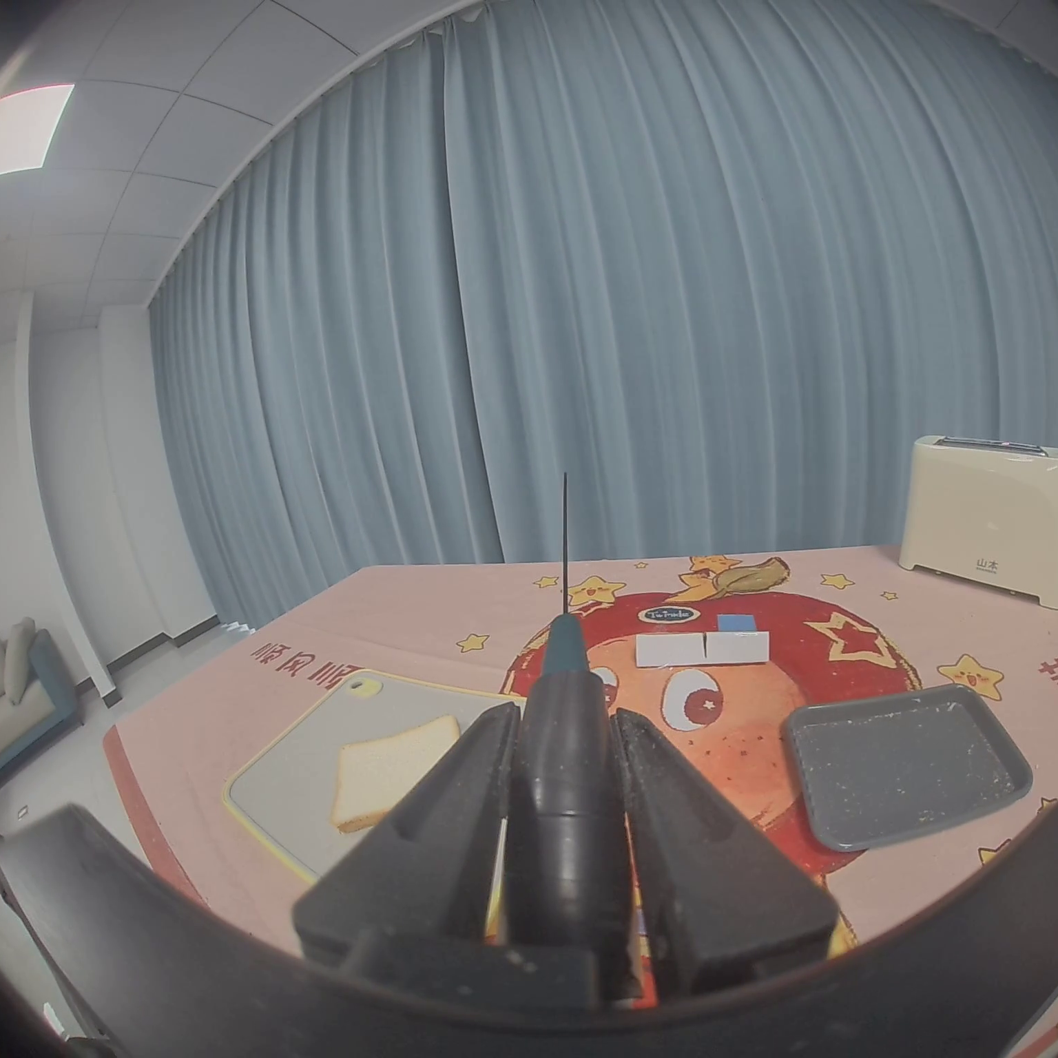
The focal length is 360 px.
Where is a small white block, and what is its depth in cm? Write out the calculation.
Position in the image: (681, 648)
Endpoints: (635, 651), (704, 648)
Apparent size = √((704 - 635)² + (651 - 648)²) = 69 px
True size ≈ 5.9 cm
Distance from the camera = focal length × true size / apparent size = 360 × 5.9 / 69 = 30.8 cm
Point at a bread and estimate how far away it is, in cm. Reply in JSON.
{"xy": [378, 769], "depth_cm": 20.6}
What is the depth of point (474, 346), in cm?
94.7
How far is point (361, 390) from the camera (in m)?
1.130
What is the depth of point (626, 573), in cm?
49.4
